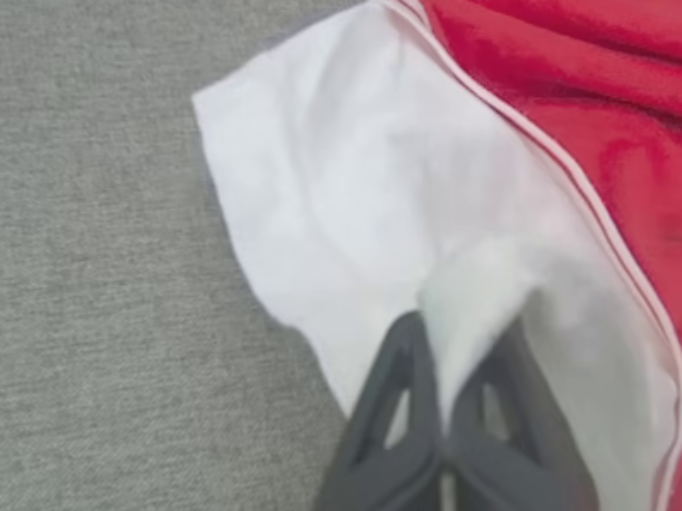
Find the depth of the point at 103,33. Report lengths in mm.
The picture puts the point at 103,33 at a depth of 242 millimeters.
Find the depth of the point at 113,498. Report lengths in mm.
The picture puts the point at 113,498 at a depth of 182 millimeters.
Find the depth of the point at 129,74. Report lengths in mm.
The picture puts the point at 129,74 at a depth of 235 millimeters.
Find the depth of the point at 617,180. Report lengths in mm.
The picture puts the point at 617,180 at a depth of 227 millimeters.
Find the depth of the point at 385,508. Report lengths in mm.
The picture puts the point at 385,508 at a depth of 73 millimeters.
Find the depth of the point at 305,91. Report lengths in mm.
The picture puts the point at 305,91 at a depth of 196 millimeters.
